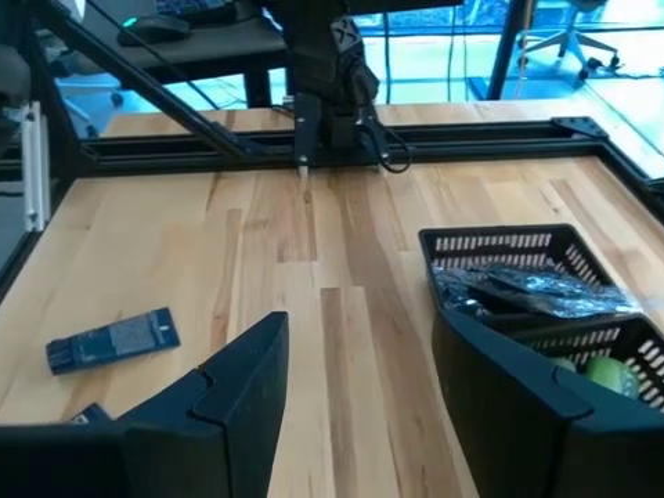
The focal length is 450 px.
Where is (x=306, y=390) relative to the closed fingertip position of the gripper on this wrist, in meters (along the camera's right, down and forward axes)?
(-0.030, 0.097, 0.257)

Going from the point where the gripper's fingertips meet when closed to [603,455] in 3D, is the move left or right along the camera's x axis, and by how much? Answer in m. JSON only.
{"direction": "right", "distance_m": 0.022}

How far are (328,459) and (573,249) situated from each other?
0.301 meters

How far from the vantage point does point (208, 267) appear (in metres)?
0.472

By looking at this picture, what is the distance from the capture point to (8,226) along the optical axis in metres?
0.519

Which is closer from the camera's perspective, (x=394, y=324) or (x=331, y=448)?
(x=331, y=448)

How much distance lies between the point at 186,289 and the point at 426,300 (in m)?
0.240

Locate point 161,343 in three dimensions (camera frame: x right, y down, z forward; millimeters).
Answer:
(-151, 84, 391)

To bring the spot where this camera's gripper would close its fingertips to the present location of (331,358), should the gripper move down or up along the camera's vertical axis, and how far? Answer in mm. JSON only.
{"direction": "down", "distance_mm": 77}

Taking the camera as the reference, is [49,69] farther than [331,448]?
Yes

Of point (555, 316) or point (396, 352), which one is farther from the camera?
point (396, 352)

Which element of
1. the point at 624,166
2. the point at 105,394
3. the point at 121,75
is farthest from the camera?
the point at 624,166

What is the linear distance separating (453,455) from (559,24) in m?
3.775

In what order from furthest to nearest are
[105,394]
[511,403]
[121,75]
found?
[121,75] > [105,394] > [511,403]

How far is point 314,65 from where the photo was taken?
522 mm

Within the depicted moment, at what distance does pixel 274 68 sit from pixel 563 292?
0.670 meters

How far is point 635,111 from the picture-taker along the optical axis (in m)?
2.637

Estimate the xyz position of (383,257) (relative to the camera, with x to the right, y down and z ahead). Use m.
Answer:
(0.056, 0.010, 0.483)

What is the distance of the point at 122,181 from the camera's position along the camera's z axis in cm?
58.9

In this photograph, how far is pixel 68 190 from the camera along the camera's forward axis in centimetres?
57.4

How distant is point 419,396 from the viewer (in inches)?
14.32

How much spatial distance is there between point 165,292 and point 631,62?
147.60 inches

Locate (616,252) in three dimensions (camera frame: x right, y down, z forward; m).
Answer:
(0.311, 0.004, 0.490)

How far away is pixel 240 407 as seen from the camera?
0.209ft

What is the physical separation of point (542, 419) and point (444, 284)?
347mm

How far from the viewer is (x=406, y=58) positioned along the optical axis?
3.172 metres

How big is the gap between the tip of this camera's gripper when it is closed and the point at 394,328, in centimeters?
31.4
